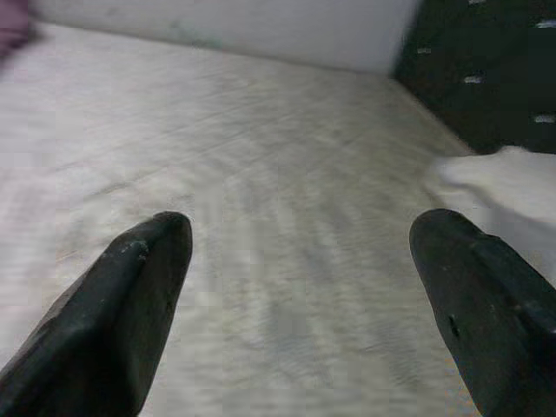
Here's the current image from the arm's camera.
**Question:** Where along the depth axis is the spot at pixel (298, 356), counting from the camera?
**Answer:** About 16.9 in

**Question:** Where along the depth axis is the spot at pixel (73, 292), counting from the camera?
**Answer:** About 2.5 in

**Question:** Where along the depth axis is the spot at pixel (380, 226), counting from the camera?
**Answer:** About 26.3 in

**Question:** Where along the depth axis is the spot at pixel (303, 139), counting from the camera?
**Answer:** About 34.3 in

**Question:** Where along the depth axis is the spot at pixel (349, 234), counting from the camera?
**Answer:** About 24.6 in

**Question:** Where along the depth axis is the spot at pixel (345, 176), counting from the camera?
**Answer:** About 30.7 in

